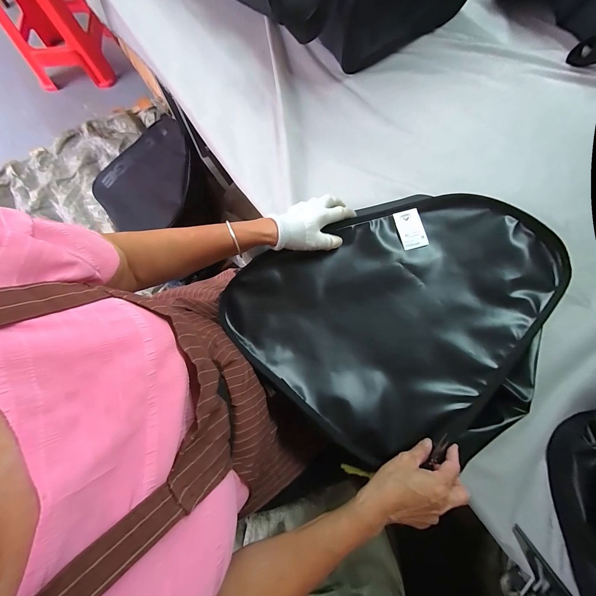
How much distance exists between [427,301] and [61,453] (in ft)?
1.47

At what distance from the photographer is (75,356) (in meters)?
0.16

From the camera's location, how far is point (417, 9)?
55.5 centimetres

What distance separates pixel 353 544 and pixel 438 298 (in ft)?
1.15

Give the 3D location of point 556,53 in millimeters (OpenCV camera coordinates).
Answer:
(599, -566, 612)

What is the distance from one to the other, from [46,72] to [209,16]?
5.082 ft

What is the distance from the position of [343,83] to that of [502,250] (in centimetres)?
48.9

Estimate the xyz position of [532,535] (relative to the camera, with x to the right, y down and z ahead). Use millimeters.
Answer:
(341, 345, 384)

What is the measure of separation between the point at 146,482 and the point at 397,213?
0.47 metres

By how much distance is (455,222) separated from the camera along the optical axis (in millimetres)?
440

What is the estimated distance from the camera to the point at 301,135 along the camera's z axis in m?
0.55

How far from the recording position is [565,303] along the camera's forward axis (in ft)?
1.45

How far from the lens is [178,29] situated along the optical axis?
0.62m

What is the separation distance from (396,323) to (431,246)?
14.6cm

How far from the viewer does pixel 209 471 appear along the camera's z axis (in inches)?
8.55

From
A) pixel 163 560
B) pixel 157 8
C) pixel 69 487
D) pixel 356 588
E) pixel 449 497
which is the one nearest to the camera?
pixel 69 487

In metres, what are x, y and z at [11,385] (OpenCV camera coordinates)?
(-0.152, 0.046, 0.140)

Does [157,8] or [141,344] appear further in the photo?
[157,8]

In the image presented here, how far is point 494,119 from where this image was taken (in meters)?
0.55

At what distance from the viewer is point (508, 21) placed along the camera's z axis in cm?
65.1

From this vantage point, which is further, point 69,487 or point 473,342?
point 473,342

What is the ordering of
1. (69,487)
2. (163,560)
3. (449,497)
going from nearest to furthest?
1. (69,487)
2. (163,560)
3. (449,497)

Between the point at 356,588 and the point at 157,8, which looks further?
the point at 157,8
